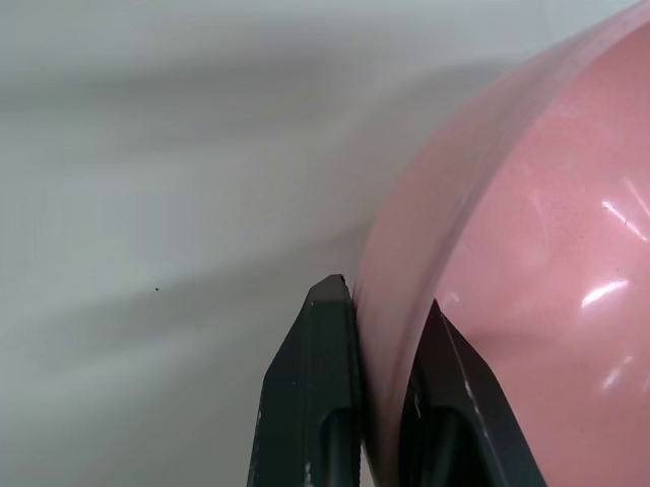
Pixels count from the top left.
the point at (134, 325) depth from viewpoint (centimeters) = 10
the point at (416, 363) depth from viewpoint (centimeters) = 6
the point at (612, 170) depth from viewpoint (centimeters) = 13
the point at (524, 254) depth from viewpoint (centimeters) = 13
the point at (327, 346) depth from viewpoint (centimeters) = 7
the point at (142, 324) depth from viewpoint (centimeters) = 11
